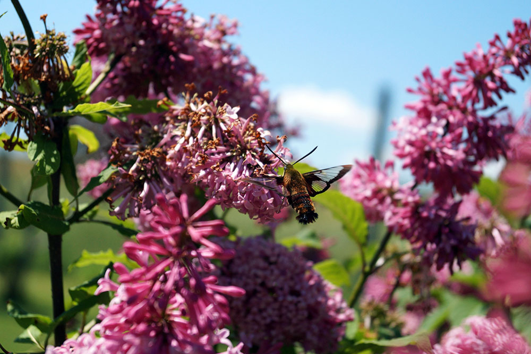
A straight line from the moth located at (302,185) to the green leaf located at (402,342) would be 10.0 centimetres long.
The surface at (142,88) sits 40.0 centimetres from the camera.
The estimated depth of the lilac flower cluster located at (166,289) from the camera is 25.6 centimetres.
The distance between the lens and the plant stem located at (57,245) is 34.8 centimetres.
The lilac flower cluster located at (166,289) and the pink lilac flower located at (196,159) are 7.3 centimetres apart.
